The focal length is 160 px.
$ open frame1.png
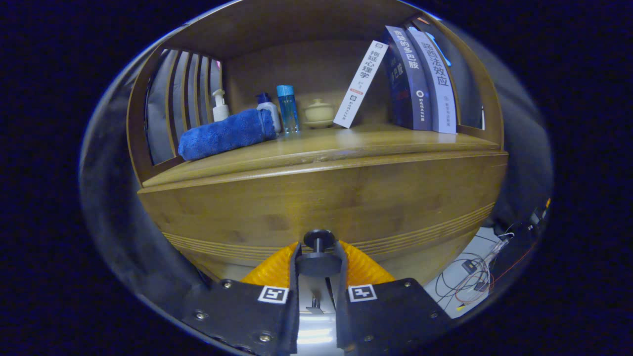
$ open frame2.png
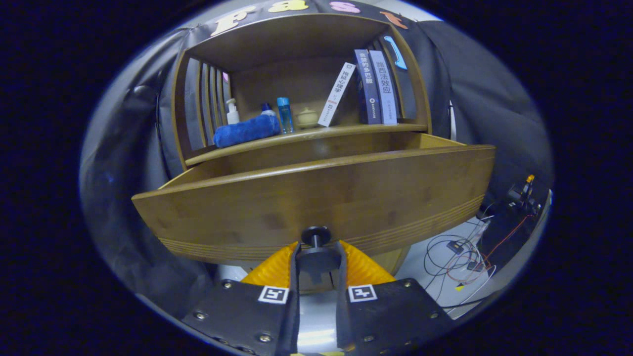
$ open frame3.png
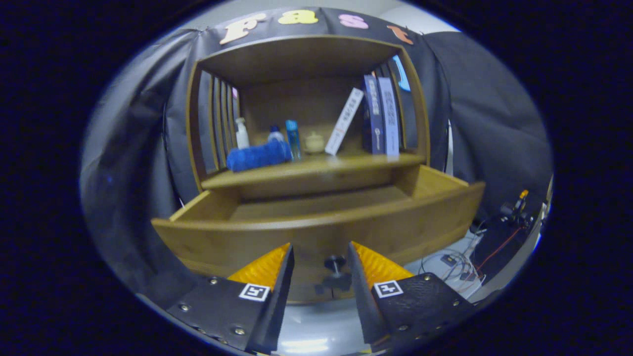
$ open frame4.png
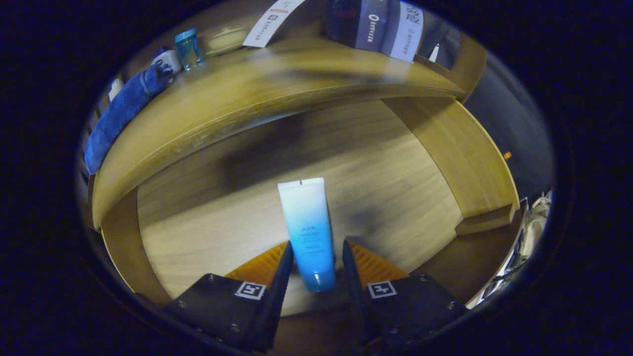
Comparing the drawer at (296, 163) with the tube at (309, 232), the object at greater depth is the drawer.
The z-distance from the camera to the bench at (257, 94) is 7.1 cm.
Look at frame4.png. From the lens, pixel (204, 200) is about 16.5 cm away.
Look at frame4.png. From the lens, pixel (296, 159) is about 19.0 cm away.
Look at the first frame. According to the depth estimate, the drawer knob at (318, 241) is 13.0 cm from the camera.
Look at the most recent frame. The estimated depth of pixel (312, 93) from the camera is 7.4 cm.
